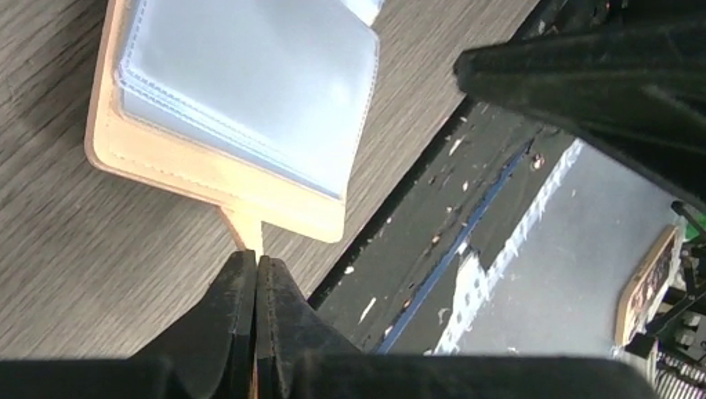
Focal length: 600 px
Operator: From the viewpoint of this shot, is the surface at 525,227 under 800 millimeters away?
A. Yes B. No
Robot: A.
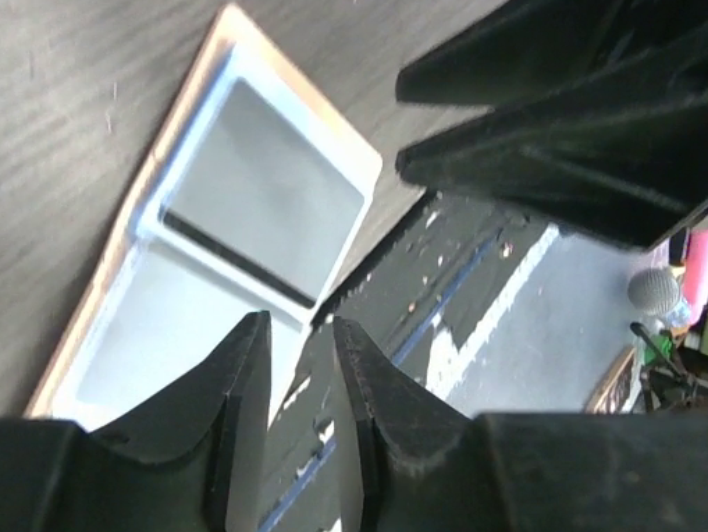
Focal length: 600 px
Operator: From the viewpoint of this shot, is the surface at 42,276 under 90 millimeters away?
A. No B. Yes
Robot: A.
